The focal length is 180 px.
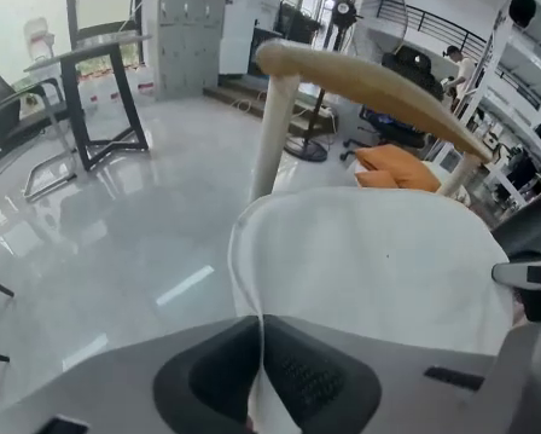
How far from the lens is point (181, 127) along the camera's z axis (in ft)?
5.125

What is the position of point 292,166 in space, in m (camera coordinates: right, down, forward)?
(0.174, -0.394, 1.394)

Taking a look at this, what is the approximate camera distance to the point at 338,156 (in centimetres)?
170.2

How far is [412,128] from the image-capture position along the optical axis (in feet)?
4.367

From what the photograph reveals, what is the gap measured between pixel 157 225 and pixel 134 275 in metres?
0.271

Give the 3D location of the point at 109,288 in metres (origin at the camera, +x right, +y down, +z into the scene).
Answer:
(-0.651, 0.287, 0.556)

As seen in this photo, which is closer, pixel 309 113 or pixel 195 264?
pixel 195 264

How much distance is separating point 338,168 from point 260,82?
211.3 centimetres

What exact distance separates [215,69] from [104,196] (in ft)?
8.686

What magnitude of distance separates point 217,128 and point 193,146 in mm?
434

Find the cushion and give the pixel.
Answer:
(382, 271)

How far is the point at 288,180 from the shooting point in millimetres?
1248

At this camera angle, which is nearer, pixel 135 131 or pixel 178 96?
pixel 135 131

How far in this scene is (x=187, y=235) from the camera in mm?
806

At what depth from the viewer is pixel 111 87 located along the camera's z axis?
4.803 feet

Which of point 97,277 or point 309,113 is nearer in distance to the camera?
point 97,277

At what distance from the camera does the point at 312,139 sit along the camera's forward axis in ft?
6.075

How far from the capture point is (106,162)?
105.0cm
